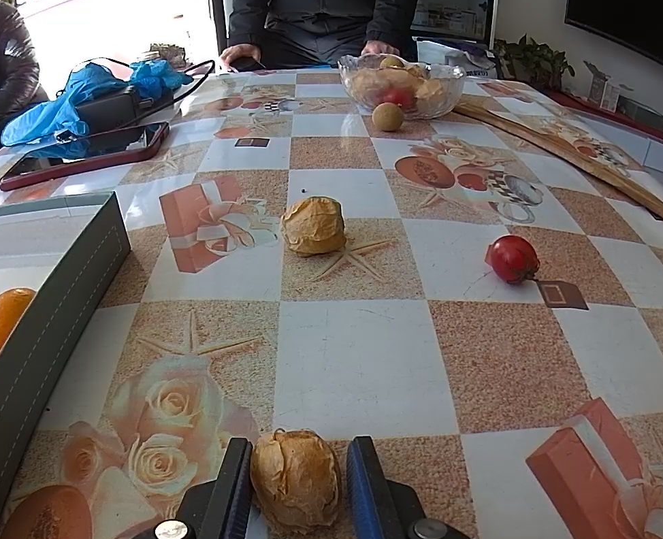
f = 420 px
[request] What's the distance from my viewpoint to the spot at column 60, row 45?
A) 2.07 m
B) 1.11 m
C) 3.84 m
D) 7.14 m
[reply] B) 1.11 m
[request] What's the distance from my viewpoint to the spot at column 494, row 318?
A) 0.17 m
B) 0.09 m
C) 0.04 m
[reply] A) 0.17 m
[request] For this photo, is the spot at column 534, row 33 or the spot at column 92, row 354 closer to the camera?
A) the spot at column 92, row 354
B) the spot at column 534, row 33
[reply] A) the spot at column 92, row 354
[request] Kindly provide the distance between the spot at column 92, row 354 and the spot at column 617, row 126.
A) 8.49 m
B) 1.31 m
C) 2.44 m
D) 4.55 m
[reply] C) 2.44 m
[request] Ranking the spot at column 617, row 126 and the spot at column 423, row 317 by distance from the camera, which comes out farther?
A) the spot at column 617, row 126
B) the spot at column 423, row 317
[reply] A) the spot at column 617, row 126
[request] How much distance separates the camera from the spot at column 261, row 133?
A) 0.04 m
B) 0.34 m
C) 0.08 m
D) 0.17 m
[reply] B) 0.34 m
